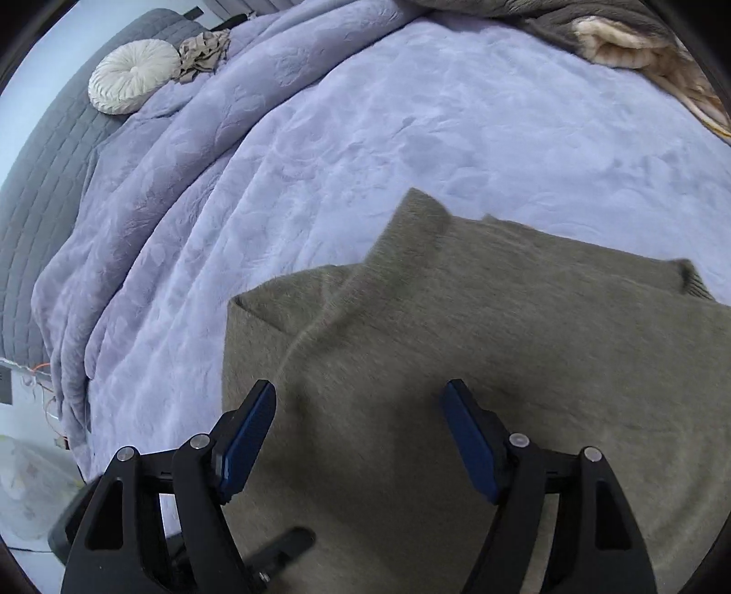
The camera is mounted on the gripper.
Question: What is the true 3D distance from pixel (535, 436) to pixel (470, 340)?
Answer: Around 0.060 meters.

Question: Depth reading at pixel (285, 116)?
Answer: Close to 0.246 meters.

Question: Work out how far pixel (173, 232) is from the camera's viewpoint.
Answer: I'd estimate 0.269 meters.

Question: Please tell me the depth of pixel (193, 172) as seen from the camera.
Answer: About 0.262 meters.

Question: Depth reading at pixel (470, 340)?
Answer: Looks like 0.130 meters.

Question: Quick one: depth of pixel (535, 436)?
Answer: Somewhere near 0.107 meters.

